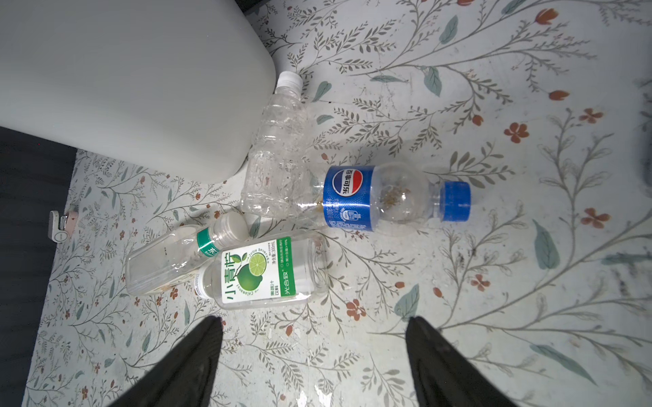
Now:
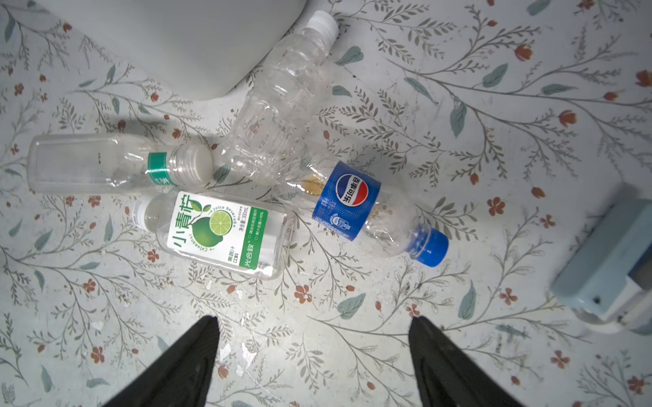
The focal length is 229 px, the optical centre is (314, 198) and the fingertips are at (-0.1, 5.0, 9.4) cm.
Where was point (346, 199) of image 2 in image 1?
[345, 190]
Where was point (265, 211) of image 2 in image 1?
[288, 238]
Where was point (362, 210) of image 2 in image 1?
[363, 193]
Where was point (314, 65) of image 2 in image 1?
[293, 111]
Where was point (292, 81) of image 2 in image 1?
[280, 129]
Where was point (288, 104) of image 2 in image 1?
[285, 149]
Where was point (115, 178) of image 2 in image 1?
[178, 262]
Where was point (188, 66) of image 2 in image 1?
[205, 157]
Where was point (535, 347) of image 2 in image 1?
out of view
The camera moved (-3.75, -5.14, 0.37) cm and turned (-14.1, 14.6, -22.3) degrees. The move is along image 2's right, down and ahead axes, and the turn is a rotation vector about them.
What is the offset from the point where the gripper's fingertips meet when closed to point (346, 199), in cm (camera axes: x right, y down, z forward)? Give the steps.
Match in image 1: (345, 190)
Lens distortion: small
Corrected for the turn = (345, 190) rotated by (14.1, -14.6, 22.3) degrees = (300, 135)
Shift in y = 135 − 199 = -64 px
Pixels from centre = 135 − 198 = -63 px
Depth = (focal length × move down − pixels from centre × move ahead) / shift = (229 × (-5.14) − (-63) × 0.37) / (-64) = (-1177.06 − (-23.31)) / (-64) = -1153.75 / (-64) = 18.0 cm
Right of the camera = (x − centre x) × depth / focal length = (346 − 314) × 18.0 / 229 = 2.5 cm
Down from the camera = (y − centre y) × depth / focal length = (199 − 198) × 18.0 / 229 = 0.1 cm
From the fingertips = (right, down, depth) − fingertips = (2.5, 0.1, 18.0) − (-0.1, 5.0, 9.4) = (2.6, -4.9, 8.6) cm
Is that point where the fingertips would close? no
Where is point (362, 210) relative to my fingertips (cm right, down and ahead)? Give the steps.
Match in image 1: (363, 193)
Lens distortion: small
Corrected for the turn = (363, 193) rotated by (14.1, -14.6, 22.3) degrees = (315, 145)
Shift in y = 145 − 210 = -65 px
Pixels from centre = 145 − 198 = -53 px
Depth = (focal length × move down − pixels from centre × move ahead) / shift = (229 × (-5.14) − (-53) × 0.37) / (-65) = (-1177.06 − (-19.61)) / (-65) = -1157.45 / (-65) = 17.8 cm
Right of the camera = (x − centre x) × depth / focal length = (362 − 314) × 17.8 / 229 = 3.7 cm
Down from the camera = (y − centre y) × depth / focal length = (210 − 198) × 17.8 / 229 = 0.9 cm
From the fingertips = (right, down, depth) − fingertips = (3.7, 0.9, 17.8) − (-0.1, 5.0, 9.4) = (3.8, -4.1, 8.4) cm
Is that point where the fingertips would close? no
